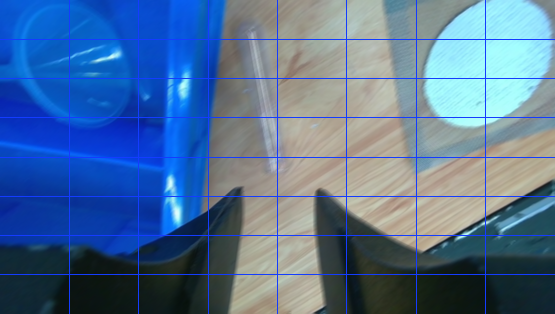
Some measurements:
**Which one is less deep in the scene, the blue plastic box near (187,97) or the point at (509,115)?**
the blue plastic box near (187,97)

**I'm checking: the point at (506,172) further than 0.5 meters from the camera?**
no

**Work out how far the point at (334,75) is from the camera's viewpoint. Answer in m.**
about 0.194 meters

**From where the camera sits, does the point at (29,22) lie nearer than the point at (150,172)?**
yes

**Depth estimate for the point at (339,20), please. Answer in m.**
about 0.180 meters

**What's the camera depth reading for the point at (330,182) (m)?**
about 0.226 meters

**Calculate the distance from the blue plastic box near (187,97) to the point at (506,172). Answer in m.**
about 0.252 meters

